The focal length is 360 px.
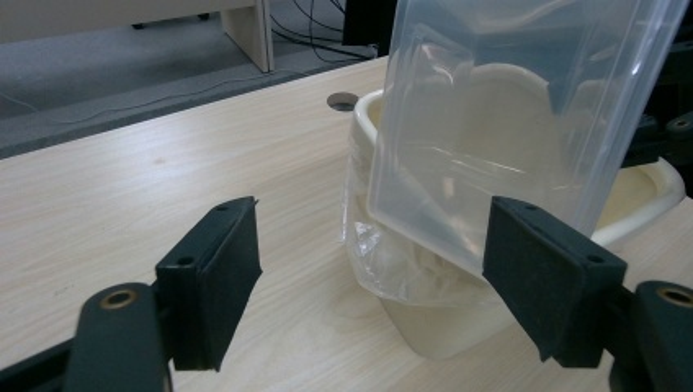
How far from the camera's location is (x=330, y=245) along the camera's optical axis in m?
0.337

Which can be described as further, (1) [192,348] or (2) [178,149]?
(2) [178,149]

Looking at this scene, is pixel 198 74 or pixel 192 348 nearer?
pixel 192 348

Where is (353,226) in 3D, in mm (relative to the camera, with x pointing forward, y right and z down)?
(247, 5, 21)

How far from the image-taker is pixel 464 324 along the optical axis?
0.224 meters

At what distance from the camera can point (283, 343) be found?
27.2 centimetres

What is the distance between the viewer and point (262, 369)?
0.849ft

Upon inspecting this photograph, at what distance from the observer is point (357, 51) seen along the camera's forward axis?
2.098 metres

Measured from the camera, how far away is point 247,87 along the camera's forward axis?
1.806m

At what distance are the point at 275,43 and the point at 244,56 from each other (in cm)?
21.2

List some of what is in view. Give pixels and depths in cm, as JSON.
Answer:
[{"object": "plastic bag", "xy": [393, 265], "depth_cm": 22.4}]

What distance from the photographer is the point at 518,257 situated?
85 millimetres

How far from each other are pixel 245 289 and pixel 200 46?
2.321 metres

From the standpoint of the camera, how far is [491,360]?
0.276 metres

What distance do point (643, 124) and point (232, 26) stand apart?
7.331ft

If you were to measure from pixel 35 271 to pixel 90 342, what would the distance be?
334 millimetres

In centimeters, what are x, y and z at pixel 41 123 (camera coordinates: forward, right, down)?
(151.3, -131.2, -31.4)

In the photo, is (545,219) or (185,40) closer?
(545,219)
